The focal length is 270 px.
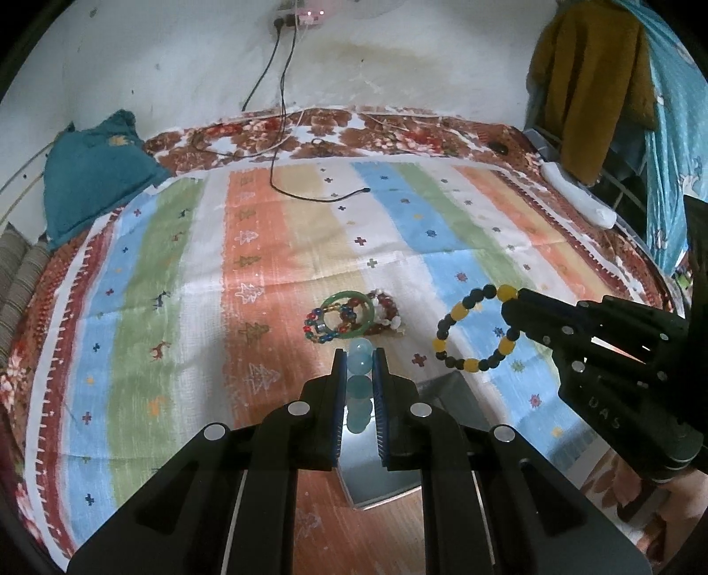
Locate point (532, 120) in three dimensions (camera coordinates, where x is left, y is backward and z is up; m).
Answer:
(-0.891, -0.976, 0.878)

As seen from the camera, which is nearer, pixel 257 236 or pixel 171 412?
pixel 171 412

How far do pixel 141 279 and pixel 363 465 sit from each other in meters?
0.425

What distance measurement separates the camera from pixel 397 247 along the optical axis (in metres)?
0.454

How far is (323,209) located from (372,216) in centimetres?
9.6

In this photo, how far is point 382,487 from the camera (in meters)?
0.217

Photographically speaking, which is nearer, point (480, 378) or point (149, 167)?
point (480, 378)

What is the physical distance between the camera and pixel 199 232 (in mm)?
426

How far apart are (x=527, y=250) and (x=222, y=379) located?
0.615 metres

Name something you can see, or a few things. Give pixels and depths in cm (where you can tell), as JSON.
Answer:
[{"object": "striped cloth", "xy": [265, 266], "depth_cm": 39.6}, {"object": "green bangle", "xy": [349, 296]}, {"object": "grey open box", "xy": [376, 483], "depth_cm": 22.0}, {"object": "teal pillow", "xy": [93, 177]}, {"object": "black charger cable", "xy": [318, 200]}, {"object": "pale blue bead bracelet", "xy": [359, 364]}]

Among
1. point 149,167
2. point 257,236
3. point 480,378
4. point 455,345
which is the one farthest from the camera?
point 149,167

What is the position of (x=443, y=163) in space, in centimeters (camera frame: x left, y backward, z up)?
(-26.9, -76.5, 40.4)

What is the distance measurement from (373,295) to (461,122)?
3.407 ft

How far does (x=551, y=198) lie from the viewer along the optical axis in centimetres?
77.1

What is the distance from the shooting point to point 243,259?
1.306 feet

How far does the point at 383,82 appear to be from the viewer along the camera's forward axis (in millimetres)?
810

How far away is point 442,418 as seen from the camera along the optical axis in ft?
0.234

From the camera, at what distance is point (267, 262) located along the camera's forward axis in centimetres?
40.2
